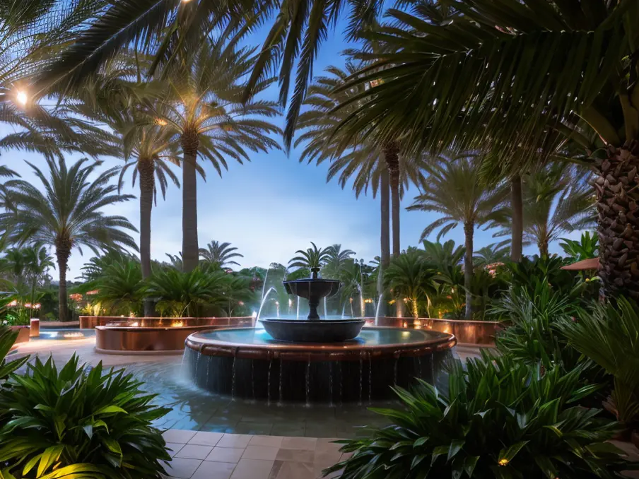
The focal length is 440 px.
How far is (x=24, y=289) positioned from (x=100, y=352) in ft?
50.5

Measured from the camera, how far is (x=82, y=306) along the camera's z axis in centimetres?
2549

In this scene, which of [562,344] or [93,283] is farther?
[93,283]

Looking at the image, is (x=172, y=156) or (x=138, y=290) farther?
(x=172, y=156)

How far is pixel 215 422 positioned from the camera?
5.10m

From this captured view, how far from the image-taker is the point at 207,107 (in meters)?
17.0

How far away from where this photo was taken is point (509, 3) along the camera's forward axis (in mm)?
3574

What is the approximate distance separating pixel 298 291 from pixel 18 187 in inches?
881

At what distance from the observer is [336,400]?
605cm

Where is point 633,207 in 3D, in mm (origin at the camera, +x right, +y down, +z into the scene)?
(3242, -333, 4640)

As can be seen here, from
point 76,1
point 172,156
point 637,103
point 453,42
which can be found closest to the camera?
point 453,42

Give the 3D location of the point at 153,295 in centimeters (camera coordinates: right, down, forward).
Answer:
(-569, 192, 1481)

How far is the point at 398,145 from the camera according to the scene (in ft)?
60.9

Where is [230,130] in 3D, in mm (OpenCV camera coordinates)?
(-3941, -4802, 19158)

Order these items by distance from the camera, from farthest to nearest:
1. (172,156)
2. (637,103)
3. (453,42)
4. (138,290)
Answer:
(172,156), (138,290), (637,103), (453,42)

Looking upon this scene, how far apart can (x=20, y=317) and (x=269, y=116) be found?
1235cm

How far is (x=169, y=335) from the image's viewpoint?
1075cm

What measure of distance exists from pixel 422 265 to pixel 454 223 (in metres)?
15.4

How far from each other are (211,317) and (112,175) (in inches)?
596

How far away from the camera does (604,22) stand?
10.2ft

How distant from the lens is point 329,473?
132 inches

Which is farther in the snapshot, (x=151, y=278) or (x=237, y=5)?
(x=151, y=278)

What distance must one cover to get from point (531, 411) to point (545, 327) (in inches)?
111
